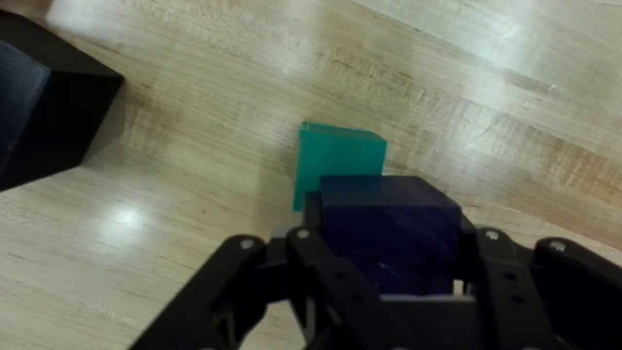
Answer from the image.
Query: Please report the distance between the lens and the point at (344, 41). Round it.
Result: About 21 centimeters
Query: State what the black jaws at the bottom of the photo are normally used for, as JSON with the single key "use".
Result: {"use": "gripping and holding objects"}
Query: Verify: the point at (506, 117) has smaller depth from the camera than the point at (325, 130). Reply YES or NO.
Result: NO
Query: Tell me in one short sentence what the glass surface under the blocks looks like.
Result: The surface isn't glass; it looks like pale wood with visible grain.
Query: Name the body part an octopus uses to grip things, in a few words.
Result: Its arms, with suckers
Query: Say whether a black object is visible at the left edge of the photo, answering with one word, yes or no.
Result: Yes
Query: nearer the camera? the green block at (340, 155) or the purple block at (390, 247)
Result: The purple block
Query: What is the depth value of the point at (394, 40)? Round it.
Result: About 21 centimeters
